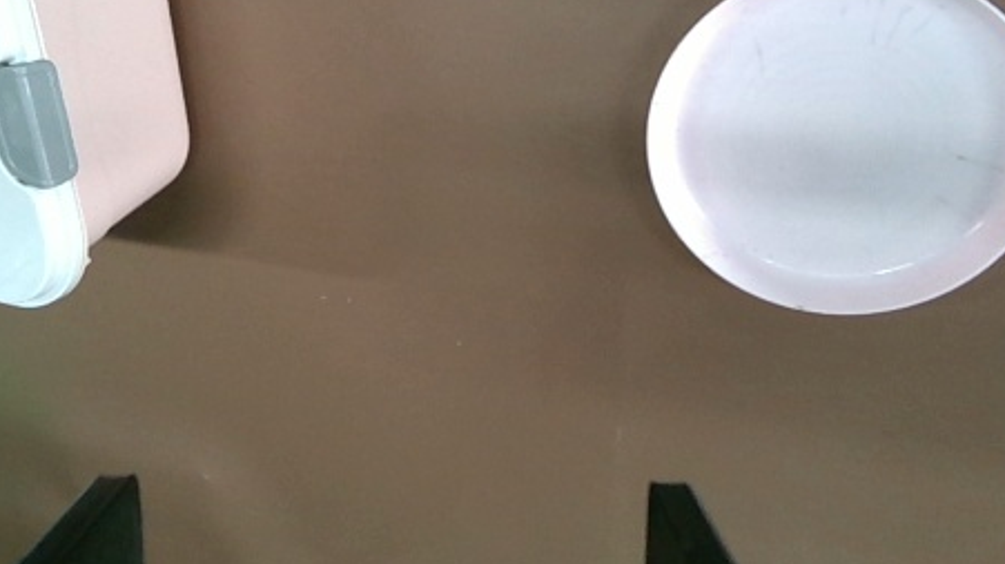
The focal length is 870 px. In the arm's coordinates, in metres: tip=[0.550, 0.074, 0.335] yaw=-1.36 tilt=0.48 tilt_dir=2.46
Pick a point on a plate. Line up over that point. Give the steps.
Plate: pixel (852, 123)
Spot straight below the gripper: (670, 67)
Offset right in the image ≈ 0.090 m
Offset up in the image ≈ -0.023 m
Image right, in the arm's axes = (cos(yaw), sin(yaw)) = (cos(-1.36), sin(-1.36)) = (0.209, -0.978)
Image up, in the arm's axes = (-sin(yaw), cos(yaw)) = (0.978, 0.209)
Move = offset right × image right + offset up × image up = 0.090 × (0.209, -0.978) + (-0.023) × (0.978, 0.209) = (-0.004, -0.093) m
New position = tip + move = (0.550, 0.074) + (-0.004, -0.093) = (0.546, -0.019) m
Length of the move = √((-0.004)² + (-0.093)²) = 0.093 m
Lined up to begin with (within 0.02 m)? 0.093 ≥ 0.02, so no
